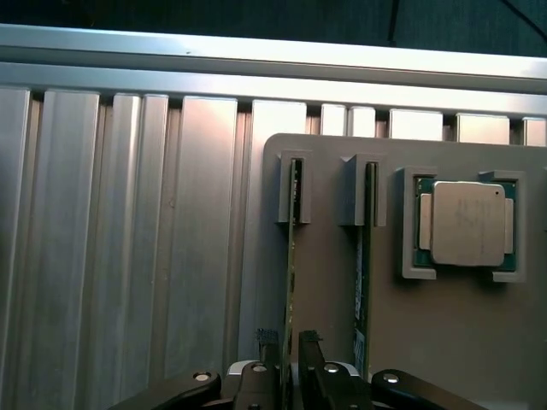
How much is the width of the square metal CPU chip at (467, 213)? Round it. Tell me briefly. -> In reality, the square metal CPU chip at (467, 213) is 4 centimeters wide.
From this vantage point, how far off is the square metal CPU chip at (467, 213)? Round it. Tell me briefly. -> The square metal CPU chip at (467, 213) sits 17 centimeters from the camera.
